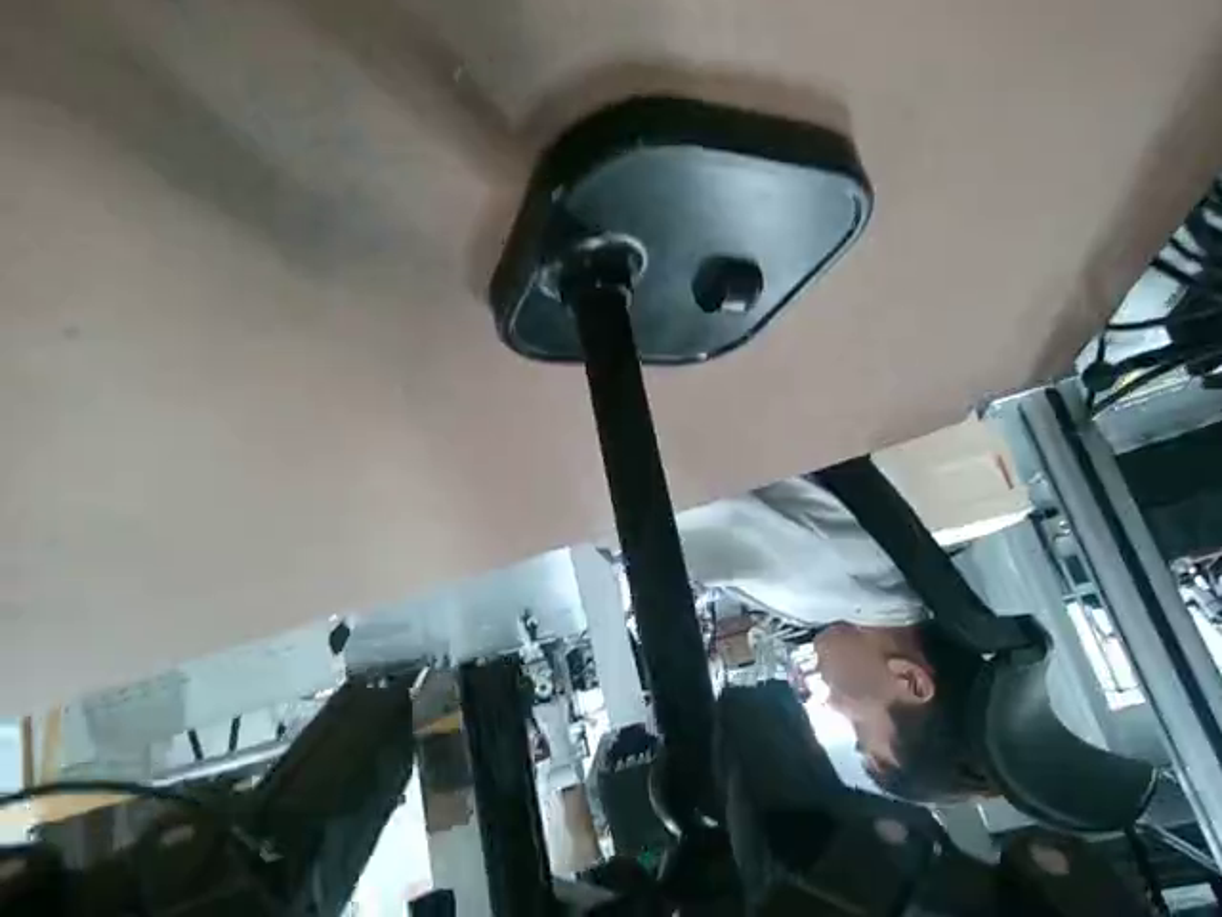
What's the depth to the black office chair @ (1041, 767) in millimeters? ~801 mm.
